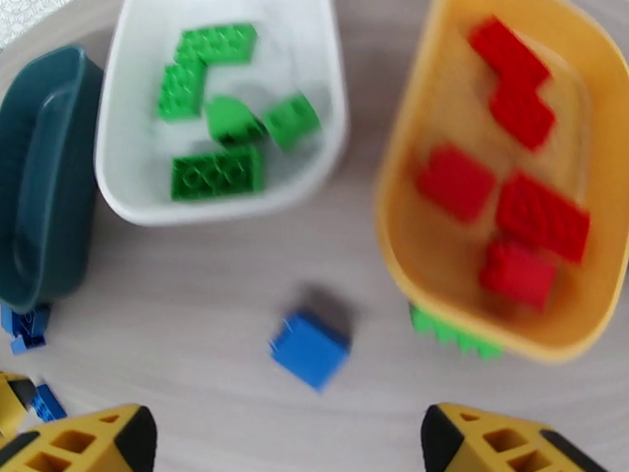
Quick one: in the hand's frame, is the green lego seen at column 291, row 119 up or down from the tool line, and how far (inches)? Up by 2.6 inches
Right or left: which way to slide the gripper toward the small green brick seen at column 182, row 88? Left
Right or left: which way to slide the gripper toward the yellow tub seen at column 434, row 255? Right
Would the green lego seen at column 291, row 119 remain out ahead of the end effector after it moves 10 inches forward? No
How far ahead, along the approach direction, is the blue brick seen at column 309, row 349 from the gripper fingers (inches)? 3.7 inches
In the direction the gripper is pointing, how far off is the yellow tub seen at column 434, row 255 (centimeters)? 12.9 centimeters
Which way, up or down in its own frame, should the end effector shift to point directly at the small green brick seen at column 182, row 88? Up
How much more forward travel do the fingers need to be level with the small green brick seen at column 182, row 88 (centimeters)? 20.8 centimeters
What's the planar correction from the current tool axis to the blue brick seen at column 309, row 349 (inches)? Right by 0.3 inches / down by 2.1 inches
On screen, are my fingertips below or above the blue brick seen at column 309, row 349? Below
